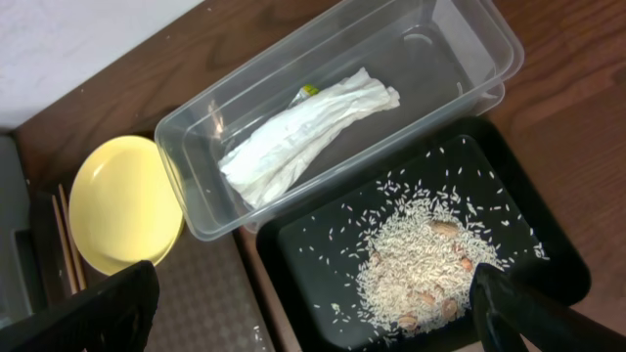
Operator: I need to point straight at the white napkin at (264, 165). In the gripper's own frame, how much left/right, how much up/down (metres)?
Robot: left 0.052 m, then down 0.065 m
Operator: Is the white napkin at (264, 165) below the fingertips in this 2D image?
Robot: no
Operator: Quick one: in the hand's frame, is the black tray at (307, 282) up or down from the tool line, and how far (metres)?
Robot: down 0.193 m
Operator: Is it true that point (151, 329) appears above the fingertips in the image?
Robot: no
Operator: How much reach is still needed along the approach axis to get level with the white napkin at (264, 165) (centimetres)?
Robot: 25.0 cm
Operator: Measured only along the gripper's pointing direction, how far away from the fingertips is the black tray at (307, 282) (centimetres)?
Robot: 20.9 cm
